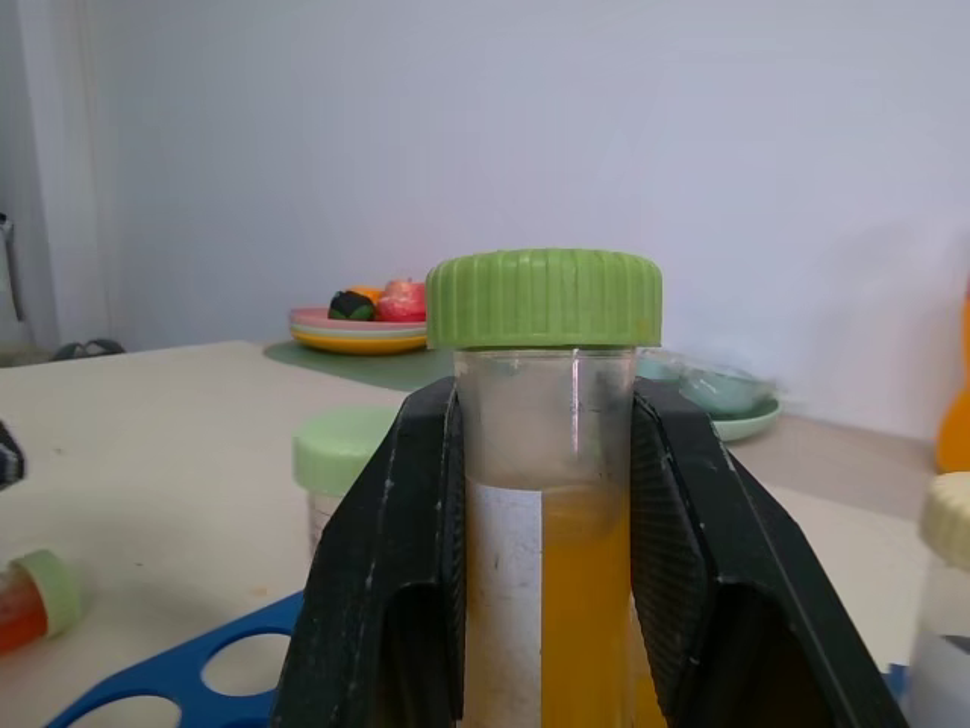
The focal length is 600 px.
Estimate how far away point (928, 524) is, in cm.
12.7
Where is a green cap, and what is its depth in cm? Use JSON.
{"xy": [553, 296], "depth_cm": 7.5}
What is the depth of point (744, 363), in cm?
58.9
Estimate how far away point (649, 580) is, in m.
0.076
